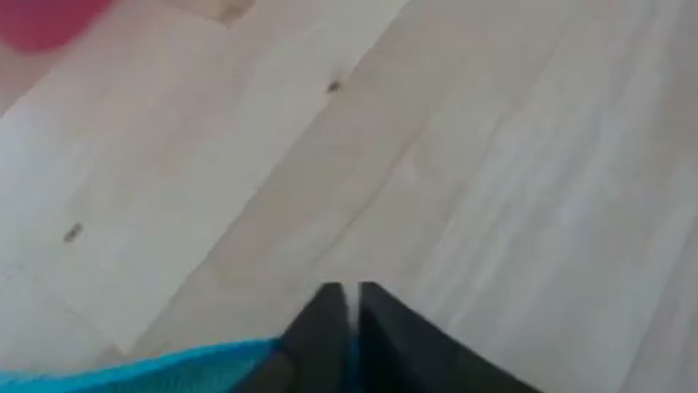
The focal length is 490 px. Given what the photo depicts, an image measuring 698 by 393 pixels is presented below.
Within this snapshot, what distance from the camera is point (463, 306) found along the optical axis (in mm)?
105

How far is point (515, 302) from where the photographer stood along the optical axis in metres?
0.104

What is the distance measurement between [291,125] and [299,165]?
0.043ft

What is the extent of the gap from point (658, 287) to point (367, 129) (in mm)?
73

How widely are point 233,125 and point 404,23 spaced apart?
5.7 centimetres

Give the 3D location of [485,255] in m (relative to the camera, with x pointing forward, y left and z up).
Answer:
(0.110, -0.030, -0.013)

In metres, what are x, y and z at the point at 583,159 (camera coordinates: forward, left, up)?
(0.118, -0.054, 0.008)

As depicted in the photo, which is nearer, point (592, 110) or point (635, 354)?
point (635, 354)

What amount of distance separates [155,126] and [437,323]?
94 mm

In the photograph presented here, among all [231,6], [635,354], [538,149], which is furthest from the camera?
[231,6]

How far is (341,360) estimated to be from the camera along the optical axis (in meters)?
0.070

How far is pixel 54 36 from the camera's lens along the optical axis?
0.158 metres

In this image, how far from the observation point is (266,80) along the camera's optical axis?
140 mm

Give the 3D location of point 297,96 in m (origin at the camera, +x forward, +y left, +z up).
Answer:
(0.136, 0.014, 0.028)

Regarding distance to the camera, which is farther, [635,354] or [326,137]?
[326,137]

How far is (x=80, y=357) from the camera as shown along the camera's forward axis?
0.351 ft

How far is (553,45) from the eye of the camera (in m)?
0.135

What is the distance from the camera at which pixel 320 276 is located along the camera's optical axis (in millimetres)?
111

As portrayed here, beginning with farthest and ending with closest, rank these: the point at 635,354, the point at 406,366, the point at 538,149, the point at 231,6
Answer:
1. the point at 231,6
2. the point at 538,149
3. the point at 635,354
4. the point at 406,366

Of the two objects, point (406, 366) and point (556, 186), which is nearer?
point (406, 366)

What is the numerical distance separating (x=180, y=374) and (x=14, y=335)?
0.047 m

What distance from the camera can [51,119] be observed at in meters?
0.142

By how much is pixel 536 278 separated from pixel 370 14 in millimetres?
89
